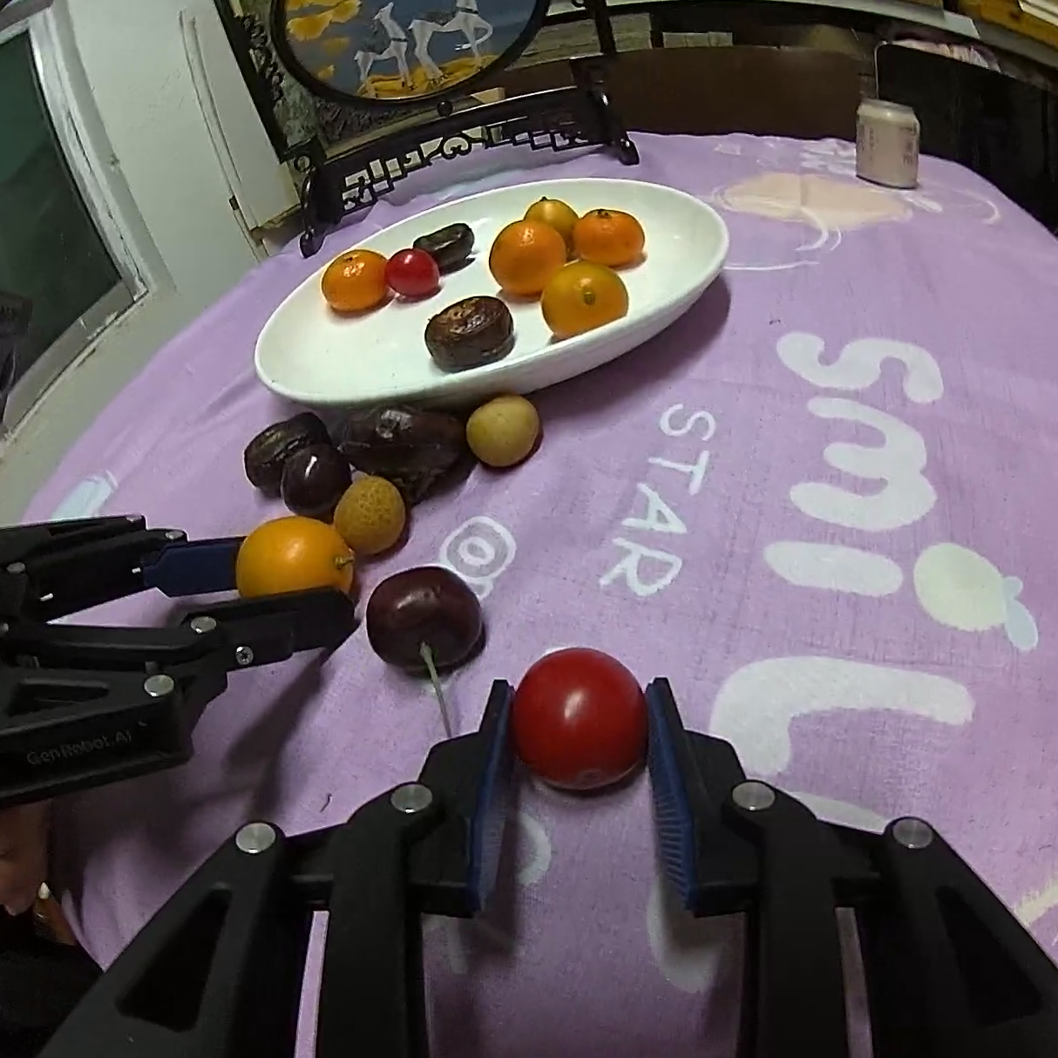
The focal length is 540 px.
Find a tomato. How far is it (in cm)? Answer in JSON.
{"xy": [579, 722], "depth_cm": 10.2}
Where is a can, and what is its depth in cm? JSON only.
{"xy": [885, 159], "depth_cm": 33.4}
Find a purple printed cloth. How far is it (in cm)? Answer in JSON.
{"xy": [928, 537], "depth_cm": 13.7}
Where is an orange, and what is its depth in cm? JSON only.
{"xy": [584, 296], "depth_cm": 18.7}
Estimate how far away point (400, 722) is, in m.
0.135
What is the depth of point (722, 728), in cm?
12.1
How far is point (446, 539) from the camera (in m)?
0.171
